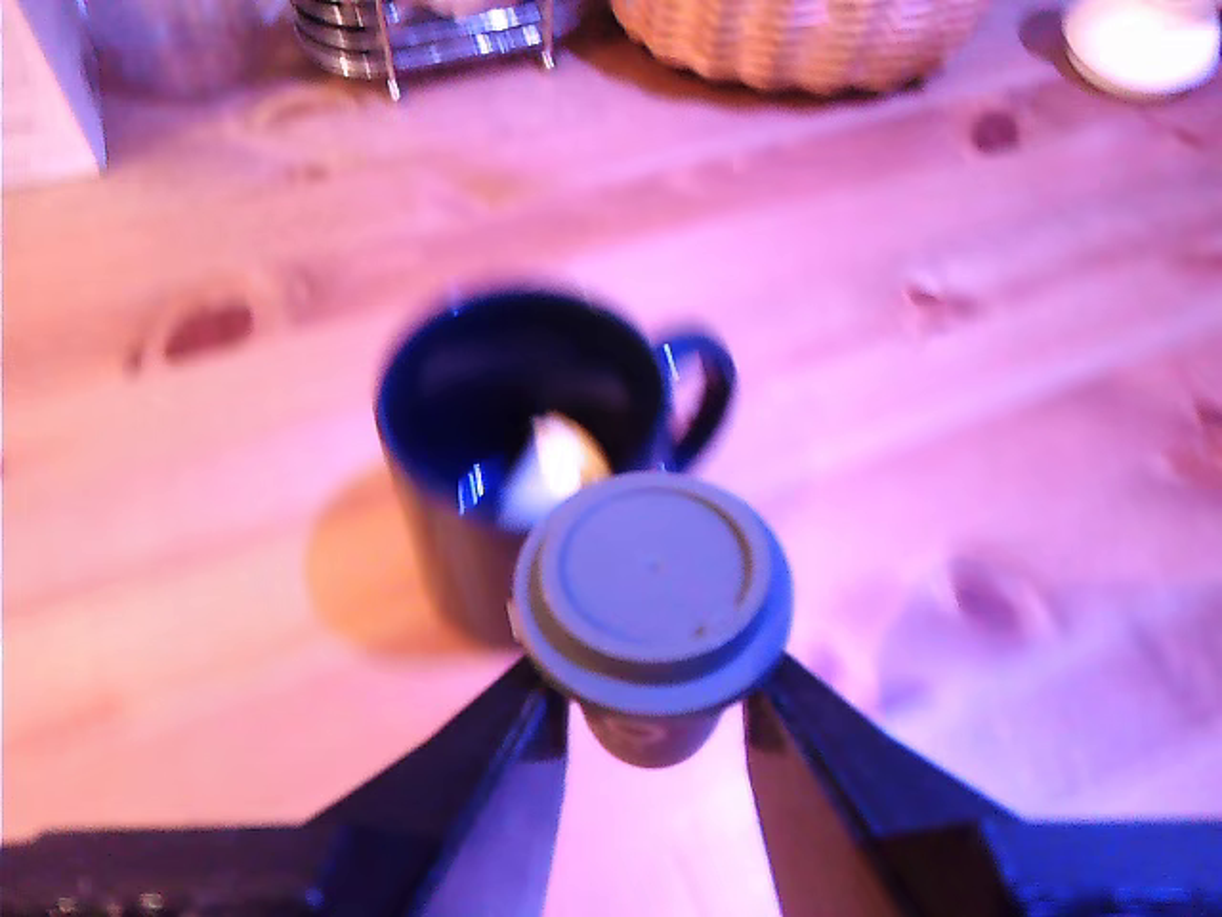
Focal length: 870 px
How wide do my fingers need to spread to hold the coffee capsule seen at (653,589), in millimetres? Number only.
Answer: 36
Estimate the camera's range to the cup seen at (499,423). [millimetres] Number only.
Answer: 304
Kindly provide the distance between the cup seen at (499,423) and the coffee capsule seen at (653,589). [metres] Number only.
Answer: 0.205
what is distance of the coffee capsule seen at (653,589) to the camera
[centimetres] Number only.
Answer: 10.6
